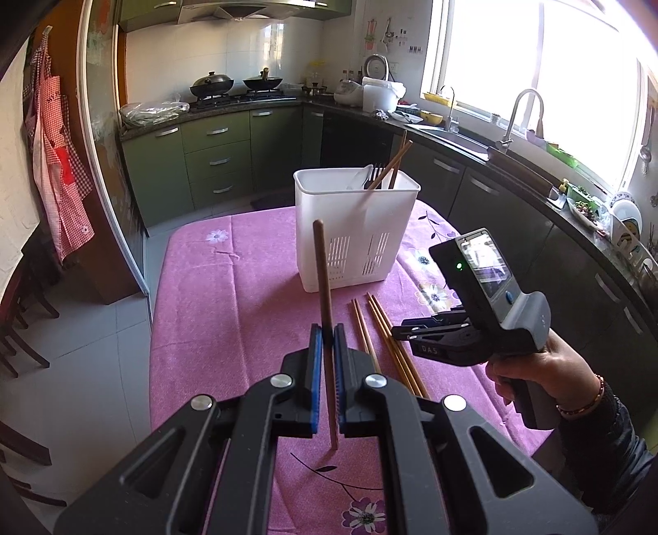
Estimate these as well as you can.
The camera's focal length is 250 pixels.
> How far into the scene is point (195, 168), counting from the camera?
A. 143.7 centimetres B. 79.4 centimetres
A.
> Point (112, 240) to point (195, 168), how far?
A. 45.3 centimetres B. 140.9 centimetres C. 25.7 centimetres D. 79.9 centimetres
D.
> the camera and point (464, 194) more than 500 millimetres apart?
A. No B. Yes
B.
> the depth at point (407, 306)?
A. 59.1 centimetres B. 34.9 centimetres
B.
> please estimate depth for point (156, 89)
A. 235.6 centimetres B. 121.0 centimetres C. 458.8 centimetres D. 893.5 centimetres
B.
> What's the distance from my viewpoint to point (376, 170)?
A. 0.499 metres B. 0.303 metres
B.
